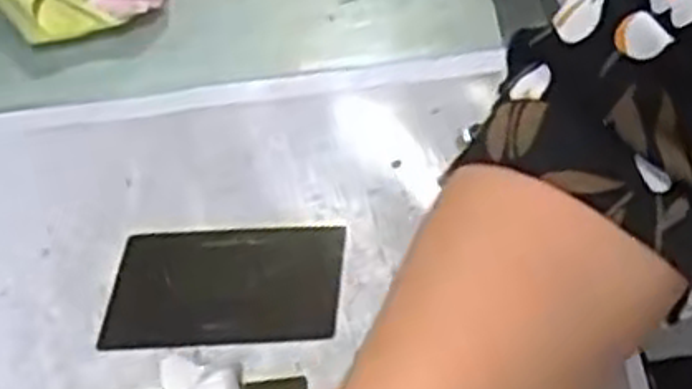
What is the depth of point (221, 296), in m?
0.401
